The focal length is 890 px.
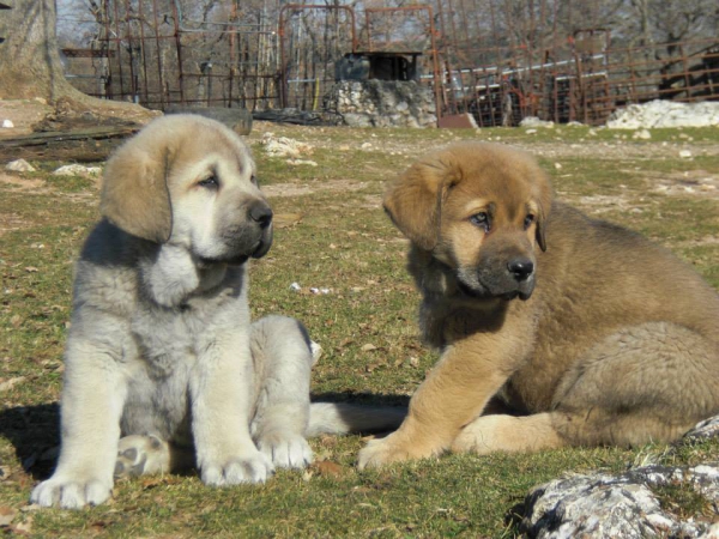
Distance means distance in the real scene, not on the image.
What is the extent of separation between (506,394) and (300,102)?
89.0 feet

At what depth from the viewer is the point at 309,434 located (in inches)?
192

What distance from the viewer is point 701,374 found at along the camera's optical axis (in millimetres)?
4180

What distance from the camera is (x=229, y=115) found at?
18.5 m

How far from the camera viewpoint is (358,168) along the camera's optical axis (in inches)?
608

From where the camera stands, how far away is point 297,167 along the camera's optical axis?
14953 millimetres

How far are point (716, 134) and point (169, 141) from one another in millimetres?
20488

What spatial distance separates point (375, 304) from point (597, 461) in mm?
4090

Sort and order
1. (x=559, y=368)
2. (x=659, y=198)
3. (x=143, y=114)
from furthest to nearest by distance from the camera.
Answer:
(x=143, y=114) > (x=659, y=198) > (x=559, y=368)

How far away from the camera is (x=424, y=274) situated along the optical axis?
474cm

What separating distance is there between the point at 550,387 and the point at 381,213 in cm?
765

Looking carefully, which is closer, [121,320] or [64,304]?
[121,320]

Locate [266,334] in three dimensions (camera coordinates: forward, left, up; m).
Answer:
(4.89, 0.51, -0.36)

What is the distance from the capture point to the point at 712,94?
2972 cm

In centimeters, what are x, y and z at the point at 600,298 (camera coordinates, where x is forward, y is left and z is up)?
(459, -125, -15)

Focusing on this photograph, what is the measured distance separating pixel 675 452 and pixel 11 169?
12.0 meters

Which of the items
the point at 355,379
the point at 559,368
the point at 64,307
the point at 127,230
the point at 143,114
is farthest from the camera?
the point at 143,114

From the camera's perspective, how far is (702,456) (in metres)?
3.31

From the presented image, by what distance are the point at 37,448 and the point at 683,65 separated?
1227 inches

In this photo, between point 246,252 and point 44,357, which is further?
point 44,357

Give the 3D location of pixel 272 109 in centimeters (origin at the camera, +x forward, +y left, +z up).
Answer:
(2809, 275, 507)

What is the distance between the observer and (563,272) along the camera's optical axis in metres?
4.69

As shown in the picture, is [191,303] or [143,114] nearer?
[191,303]
